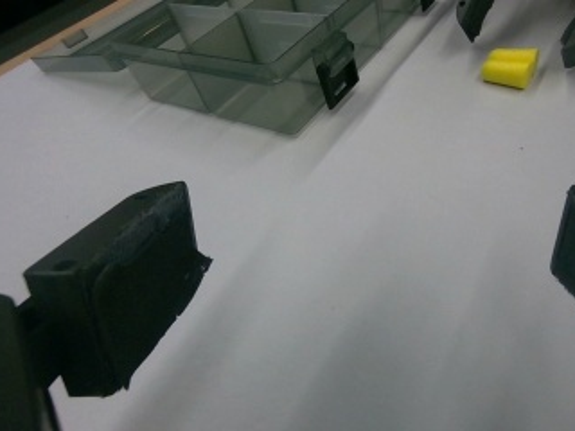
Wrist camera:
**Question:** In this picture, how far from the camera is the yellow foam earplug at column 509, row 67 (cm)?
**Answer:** 19 centimeters

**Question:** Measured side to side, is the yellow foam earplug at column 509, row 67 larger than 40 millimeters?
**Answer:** no

